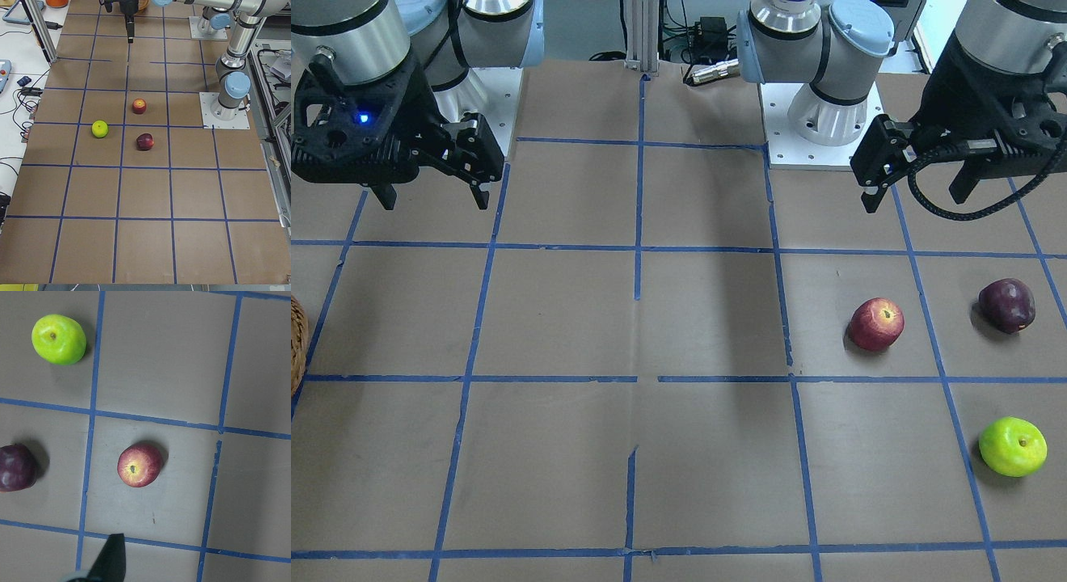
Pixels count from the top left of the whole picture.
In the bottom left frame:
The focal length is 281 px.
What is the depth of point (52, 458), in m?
0.54
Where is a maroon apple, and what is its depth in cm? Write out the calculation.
Location: (13, 468)
Endpoints: (15, 443), (15, 490)
Size in the image = 490 − 443 = 47 px
Real size ≈ 8.3 cm
Depth = focal length × real size / size in the image = 281 × 8.3 / 47 = 49.6 cm
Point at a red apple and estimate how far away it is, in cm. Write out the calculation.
Location: (139, 465)
Endpoints: (123, 481), (156, 448)
Size in the image = √((156 − 123)² + (481 − 448)²) = 47 px
Real size ≈ 8.2 cm
Depth = focal length × real size / size in the image = 281 × 8.2 / 47 = 49.0 cm
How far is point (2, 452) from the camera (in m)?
0.48
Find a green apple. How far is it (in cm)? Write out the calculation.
Location: (59, 338)
Endpoints: (54, 363), (64, 315)
Size in the image = √((64 − 54)² + (363 − 315)²) = 49 px
Real size ≈ 7.8 cm
Depth = focal length × real size / size in the image = 281 × 7.8 / 49 = 44.7 cm
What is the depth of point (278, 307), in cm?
48.6
